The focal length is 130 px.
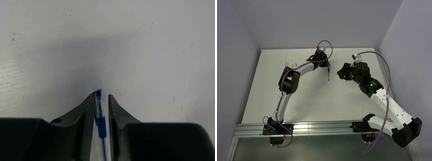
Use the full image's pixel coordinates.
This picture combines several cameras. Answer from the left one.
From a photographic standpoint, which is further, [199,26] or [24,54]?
[199,26]

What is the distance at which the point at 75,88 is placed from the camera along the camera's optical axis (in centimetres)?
16.2

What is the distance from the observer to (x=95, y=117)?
0.579 ft

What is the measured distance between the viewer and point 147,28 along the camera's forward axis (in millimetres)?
214

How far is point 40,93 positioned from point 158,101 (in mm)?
195

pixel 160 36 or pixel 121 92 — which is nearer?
pixel 121 92

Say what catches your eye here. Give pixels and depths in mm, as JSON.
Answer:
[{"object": "blue pen", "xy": [100, 118], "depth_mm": 179}]

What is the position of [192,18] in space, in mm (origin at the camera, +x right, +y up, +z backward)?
(182, 134, -275)

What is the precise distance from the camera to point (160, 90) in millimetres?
240

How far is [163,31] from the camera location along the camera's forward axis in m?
0.23

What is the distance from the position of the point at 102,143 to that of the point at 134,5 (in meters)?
0.21

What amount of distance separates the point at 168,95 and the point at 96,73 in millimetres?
160

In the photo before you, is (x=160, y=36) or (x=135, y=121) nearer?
(x=135, y=121)

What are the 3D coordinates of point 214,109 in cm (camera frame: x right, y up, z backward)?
(29.3, -7.8, -35.5)

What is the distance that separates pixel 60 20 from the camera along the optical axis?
0.15 m

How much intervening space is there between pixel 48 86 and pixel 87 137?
0.285 ft

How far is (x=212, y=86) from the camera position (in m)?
0.34

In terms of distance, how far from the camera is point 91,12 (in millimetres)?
165
